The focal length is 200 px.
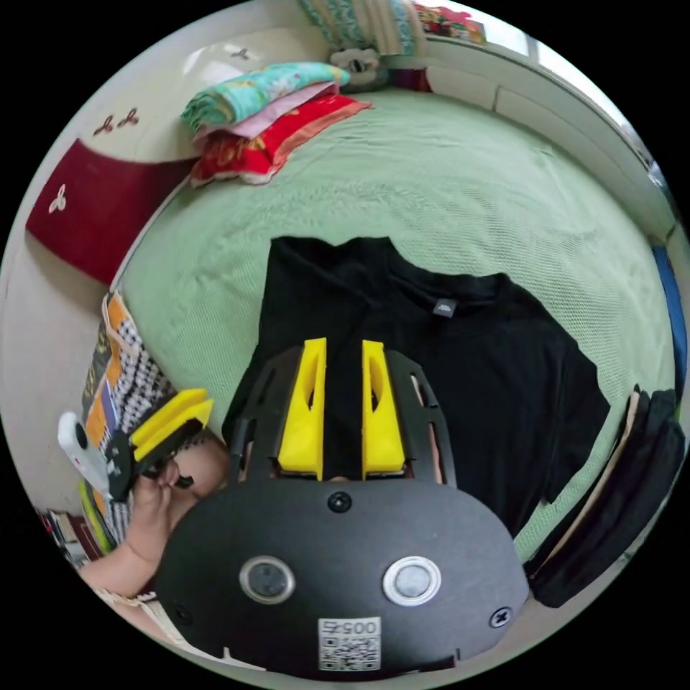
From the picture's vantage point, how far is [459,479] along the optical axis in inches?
6.97

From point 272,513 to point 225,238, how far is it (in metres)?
0.44

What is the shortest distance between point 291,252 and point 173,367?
30.4 cm

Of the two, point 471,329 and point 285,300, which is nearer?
point 471,329

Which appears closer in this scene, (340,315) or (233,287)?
(340,315)

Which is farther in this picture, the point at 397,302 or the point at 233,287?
the point at 233,287

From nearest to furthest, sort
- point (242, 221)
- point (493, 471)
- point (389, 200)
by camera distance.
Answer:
point (493, 471) < point (389, 200) < point (242, 221)

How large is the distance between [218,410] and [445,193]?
50.6cm

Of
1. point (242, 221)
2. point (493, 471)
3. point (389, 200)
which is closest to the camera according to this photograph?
point (493, 471)

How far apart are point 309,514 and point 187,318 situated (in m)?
0.40

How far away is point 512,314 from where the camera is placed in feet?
0.66

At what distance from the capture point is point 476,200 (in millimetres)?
241

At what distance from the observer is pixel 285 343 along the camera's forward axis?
236mm

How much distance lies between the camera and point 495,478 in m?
0.17

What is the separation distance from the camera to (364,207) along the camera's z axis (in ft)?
0.90

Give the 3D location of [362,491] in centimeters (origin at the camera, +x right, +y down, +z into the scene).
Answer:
(0.4, 4.0, 4.7)

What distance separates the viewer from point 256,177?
35.2 cm

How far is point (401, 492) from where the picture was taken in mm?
47

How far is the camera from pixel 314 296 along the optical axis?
239 millimetres

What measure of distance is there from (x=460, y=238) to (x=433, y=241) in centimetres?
4.3

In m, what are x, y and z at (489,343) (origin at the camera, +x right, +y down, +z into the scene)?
(0.167, -0.005, 0.200)

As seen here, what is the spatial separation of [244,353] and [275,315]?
0.245ft

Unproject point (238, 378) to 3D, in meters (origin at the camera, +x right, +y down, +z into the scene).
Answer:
(-0.155, 0.042, 0.257)
